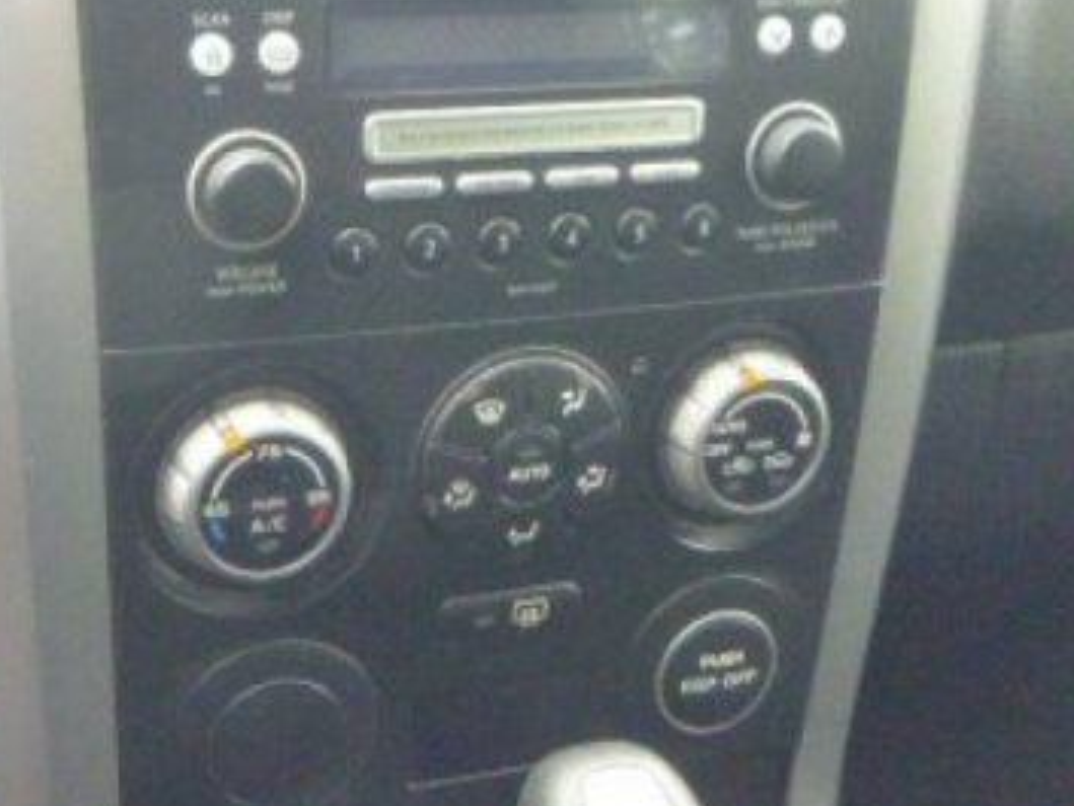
is the camera less than 200 centimetres away from the center console at pixel [467, 168] -> Yes.
Give the depth of the climate control panel at pixel [470, 552] relative to the camera. Answer in cm. -> Roughly 105.8 centimetres.
Please report the distance between the lens and the silver console trim at pixel [1, 220]. Answer in cm. -> Roughly 95.9 centimetres.
What's the range from the camera to the car stereo head unit? Answer in cm. -> Roughly 100.1 centimetres.
From this vantage point, how far off is point [135, 482]? Answer in cm. -> Roughly 100.0 centimetres.
distance the center console at pixel [467, 168] and the car stereo head unit at pixel [482, 62]
Answer in cm. -> Roughly 3.1 centimetres.
